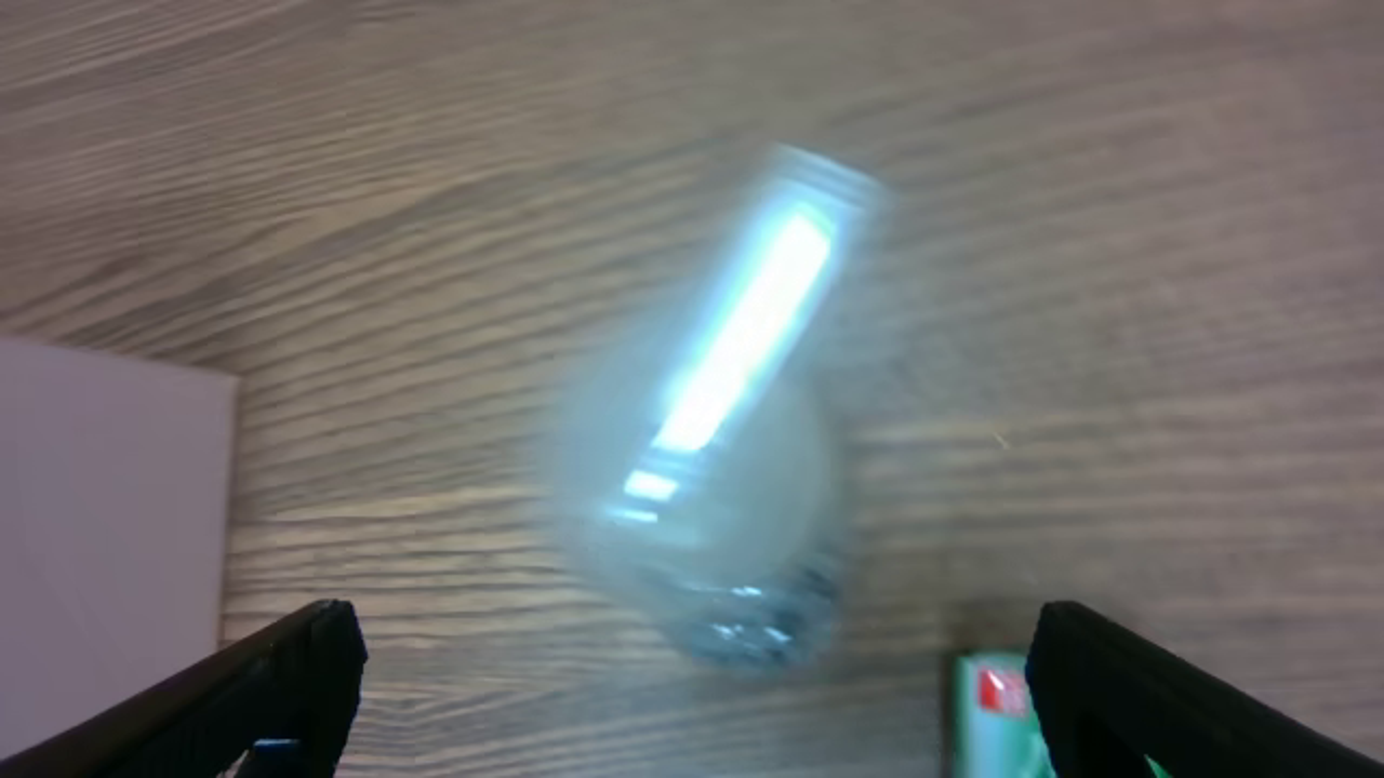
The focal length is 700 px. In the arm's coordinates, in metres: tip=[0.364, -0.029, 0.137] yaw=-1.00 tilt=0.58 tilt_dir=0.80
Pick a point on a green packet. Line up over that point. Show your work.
Green packet: pixel (1006, 725)
Where the gripper would land: (751, 548)
Offset right in the image ≈ 0.076 m
Offset up in the image ≈ -0.049 m
Image right, in the arm's axes = (cos(yaw), sin(yaw)) = (cos(-1.00), sin(-1.00)) = (0.540, -0.841)
Image up, in the arm's axes = (-sin(yaw), cos(yaw)) = (0.841, 0.540)
Move = offset right · image right + offset up · image up = 0.076 · (0.540, -0.841) + (-0.049) · (0.841, 0.540) = (0.000, -0.090) m
New position = tip + move = (0.364, -0.029) + (0.000, -0.090) = (0.364, -0.119) m
Length of the move = √(0.000² + (-0.090)²) = 0.090 m
Already lined up (within 0.02 m)? 0.090 ≥ 0.02, so no
